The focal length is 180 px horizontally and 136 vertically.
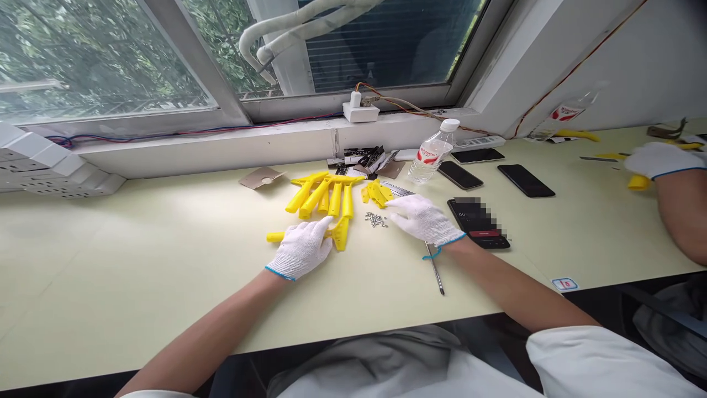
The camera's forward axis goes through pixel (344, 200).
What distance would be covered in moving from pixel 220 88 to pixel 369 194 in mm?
526

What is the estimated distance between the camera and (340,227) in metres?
0.419

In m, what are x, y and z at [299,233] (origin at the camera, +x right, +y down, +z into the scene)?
(-0.092, 0.091, 0.361)

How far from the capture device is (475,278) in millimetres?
317

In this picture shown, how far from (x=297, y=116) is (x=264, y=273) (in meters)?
0.592

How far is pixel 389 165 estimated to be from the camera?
0.578m

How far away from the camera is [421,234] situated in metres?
0.345

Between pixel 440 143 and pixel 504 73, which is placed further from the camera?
pixel 504 73

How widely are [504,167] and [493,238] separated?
347 millimetres

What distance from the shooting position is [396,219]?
382mm

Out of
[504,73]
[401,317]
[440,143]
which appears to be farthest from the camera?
[504,73]

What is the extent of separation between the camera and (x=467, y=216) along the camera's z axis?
1.425 feet

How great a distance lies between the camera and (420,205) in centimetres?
35.2

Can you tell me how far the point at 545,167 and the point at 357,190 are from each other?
0.604 metres

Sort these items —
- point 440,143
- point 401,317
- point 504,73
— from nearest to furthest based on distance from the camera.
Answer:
point 401,317 → point 440,143 → point 504,73

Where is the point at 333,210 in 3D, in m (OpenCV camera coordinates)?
(-0.026, 0.035, 0.436)

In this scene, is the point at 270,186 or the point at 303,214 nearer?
the point at 303,214

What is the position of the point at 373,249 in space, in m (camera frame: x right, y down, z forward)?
(0.066, 0.144, 0.389)

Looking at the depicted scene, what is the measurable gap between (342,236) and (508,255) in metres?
0.363

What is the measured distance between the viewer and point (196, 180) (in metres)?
0.577

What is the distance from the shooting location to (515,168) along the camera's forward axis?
1.812ft

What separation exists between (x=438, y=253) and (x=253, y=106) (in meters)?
0.709
